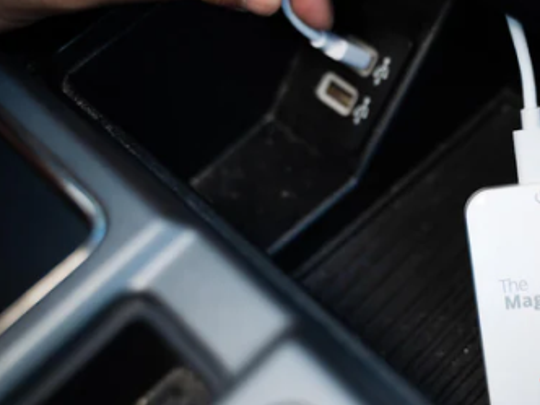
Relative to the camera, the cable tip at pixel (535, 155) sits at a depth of 13.2 in.
